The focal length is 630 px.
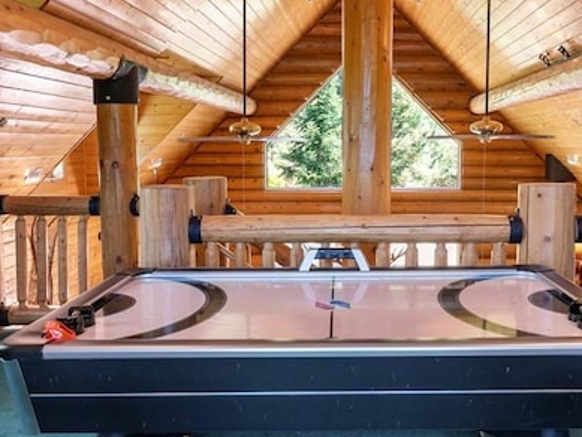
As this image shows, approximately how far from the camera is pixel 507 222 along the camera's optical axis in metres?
2.53

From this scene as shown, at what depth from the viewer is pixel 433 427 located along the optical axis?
1.45m

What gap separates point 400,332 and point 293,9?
6.12 m

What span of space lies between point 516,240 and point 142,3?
9.19 feet

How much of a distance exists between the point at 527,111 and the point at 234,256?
5.80 metres

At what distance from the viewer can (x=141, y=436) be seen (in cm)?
188

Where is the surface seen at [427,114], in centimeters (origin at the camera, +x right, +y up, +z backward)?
(198, 151, -910)

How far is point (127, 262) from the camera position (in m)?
3.90

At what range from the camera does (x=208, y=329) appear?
64.3 inches

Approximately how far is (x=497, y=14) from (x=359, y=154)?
2604 millimetres

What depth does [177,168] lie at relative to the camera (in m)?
9.47

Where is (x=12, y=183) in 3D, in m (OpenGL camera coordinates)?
(-2.15, 0.27, -5.13)

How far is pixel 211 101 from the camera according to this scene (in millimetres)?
6569

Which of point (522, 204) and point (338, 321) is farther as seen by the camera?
point (522, 204)

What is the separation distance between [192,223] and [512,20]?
3948 mm

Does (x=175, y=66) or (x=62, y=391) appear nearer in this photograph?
(x=62, y=391)

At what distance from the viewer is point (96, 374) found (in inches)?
58.6

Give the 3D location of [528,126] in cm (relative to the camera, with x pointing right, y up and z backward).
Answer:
(328, 127, -853)

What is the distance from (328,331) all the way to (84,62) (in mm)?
2462

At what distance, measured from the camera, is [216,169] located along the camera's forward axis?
9.53 metres

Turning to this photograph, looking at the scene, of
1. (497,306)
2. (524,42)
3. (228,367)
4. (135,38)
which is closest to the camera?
(228,367)

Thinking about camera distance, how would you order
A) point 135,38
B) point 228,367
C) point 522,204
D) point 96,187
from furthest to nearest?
point 96,187 → point 135,38 → point 522,204 → point 228,367

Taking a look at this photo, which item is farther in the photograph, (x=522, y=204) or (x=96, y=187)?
(x=96, y=187)
